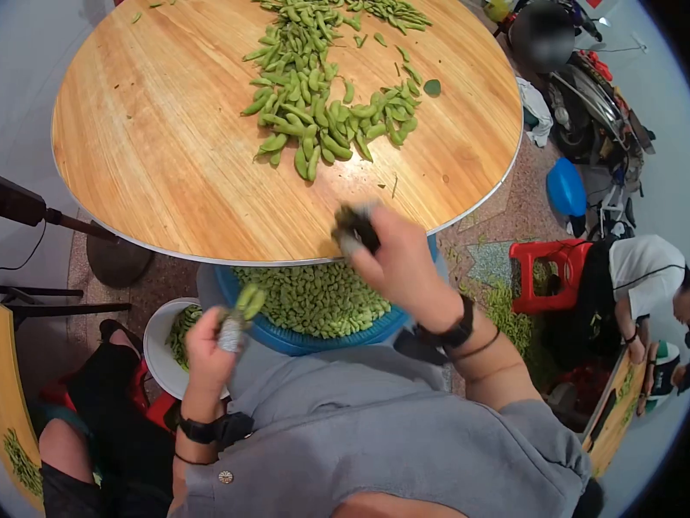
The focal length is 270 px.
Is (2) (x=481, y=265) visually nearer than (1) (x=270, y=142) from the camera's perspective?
No

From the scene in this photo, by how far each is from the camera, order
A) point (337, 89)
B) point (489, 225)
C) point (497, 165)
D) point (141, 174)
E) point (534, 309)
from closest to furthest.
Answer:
point (141, 174) → point (337, 89) → point (497, 165) → point (534, 309) → point (489, 225)

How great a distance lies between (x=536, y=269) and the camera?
4.239 ft

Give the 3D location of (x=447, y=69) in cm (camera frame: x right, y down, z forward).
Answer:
(21.3, -36.0, 38.9)

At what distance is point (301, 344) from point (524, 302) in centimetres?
123.5

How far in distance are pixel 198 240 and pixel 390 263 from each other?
21.7 cm

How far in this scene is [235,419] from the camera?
0.287 meters

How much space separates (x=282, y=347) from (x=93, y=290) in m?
1.165

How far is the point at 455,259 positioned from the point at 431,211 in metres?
0.963

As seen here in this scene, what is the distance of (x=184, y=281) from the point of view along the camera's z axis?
971mm

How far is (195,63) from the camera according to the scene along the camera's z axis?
29.4cm

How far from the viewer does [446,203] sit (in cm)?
34.5

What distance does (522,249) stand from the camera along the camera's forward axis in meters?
1.200

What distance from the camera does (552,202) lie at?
1332 millimetres

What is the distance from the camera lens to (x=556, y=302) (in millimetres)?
947

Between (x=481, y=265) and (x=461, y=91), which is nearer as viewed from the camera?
(x=461, y=91)

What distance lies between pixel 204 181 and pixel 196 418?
0.992ft

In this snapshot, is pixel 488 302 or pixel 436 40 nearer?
pixel 436 40

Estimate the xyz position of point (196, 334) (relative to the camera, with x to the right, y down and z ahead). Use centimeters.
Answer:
(-16.7, 8.9, 26.0)

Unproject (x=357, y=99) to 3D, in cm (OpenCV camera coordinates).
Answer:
(2.5, -23.2, 33.8)

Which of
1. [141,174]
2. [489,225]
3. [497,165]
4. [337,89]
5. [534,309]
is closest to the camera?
[141,174]

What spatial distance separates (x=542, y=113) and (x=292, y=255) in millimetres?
2124

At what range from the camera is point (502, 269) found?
1.250 metres
